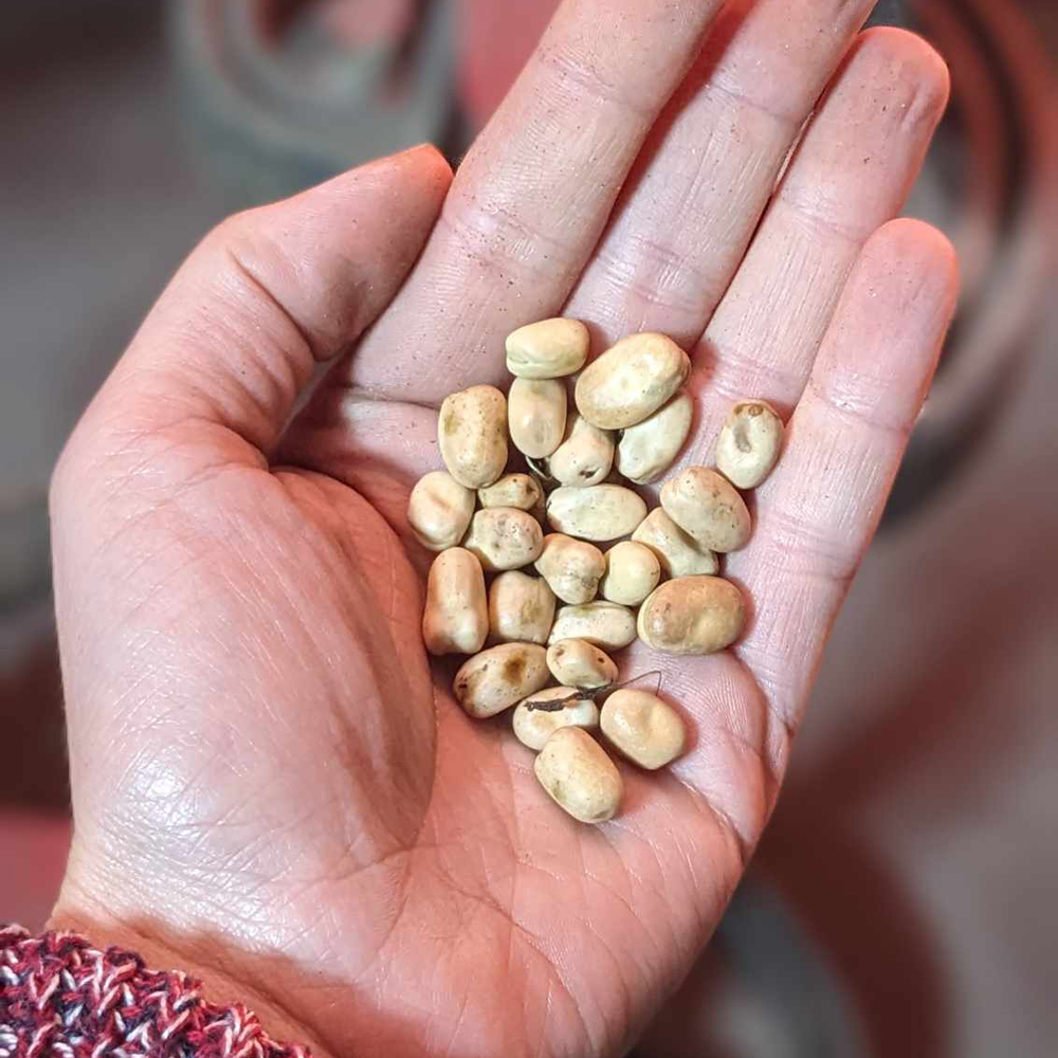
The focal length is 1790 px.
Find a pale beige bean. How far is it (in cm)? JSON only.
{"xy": [631, 381], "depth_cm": 23.1}
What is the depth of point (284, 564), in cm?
21.0
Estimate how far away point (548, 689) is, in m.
0.232
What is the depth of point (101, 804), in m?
0.205
